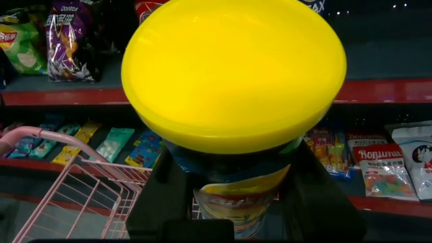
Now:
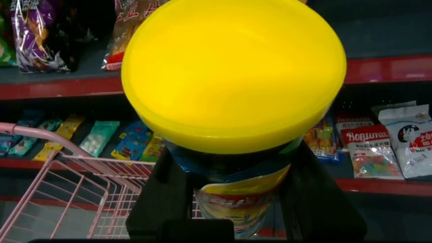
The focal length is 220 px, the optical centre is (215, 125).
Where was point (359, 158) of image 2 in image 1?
[371, 177]
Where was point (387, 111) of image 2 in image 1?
[401, 129]
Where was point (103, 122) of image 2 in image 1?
[119, 129]
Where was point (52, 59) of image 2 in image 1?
[80, 70]
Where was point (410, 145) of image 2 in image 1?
[425, 166]
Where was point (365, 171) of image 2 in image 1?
[377, 189]
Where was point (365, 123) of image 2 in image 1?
[378, 141]
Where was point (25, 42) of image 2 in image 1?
[57, 54]
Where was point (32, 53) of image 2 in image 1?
[61, 64]
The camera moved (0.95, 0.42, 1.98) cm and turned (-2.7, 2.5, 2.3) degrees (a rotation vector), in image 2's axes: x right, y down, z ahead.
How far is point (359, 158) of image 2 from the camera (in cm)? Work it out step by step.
In image 1: (371, 177)
Lens distortion: small
Without the rotation = (371, 177) rotated by (2.7, -2.5, -2.3) degrees = (357, 159)
Parallax in x = 357 - 359 = -2 px, too small to triangulate
Depth by eye ≈ 65.3 cm
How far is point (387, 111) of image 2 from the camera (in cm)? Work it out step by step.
In image 1: (401, 129)
Lens distortion: small
Without the rotation = (401, 129) rotated by (2.7, -2.5, -2.3) degrees = (385, 112)
Parallax in x = 385 - 387 = -2 px, too small to triangulate
Depth by eye ≈ 69.0 cm
